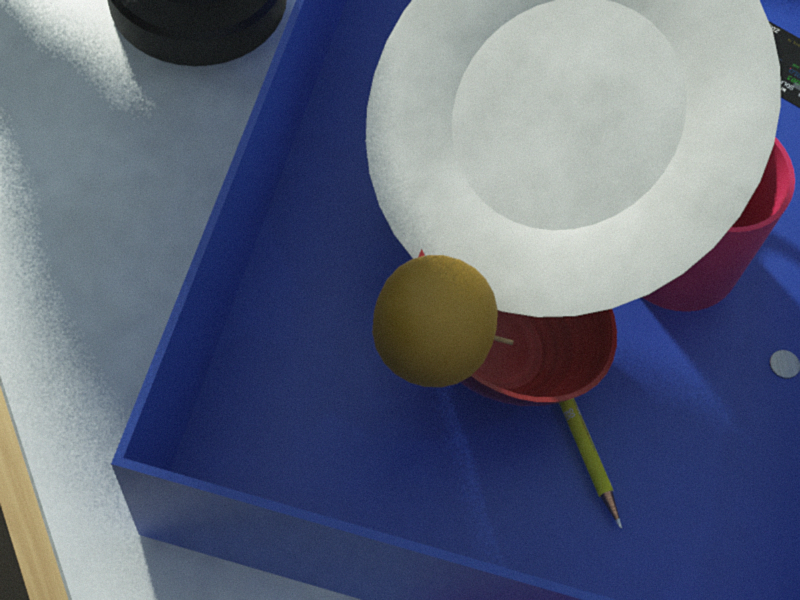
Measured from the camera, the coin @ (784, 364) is 783 mm away.
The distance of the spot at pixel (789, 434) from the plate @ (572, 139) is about 226 mm.
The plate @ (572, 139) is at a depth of 709 mm.
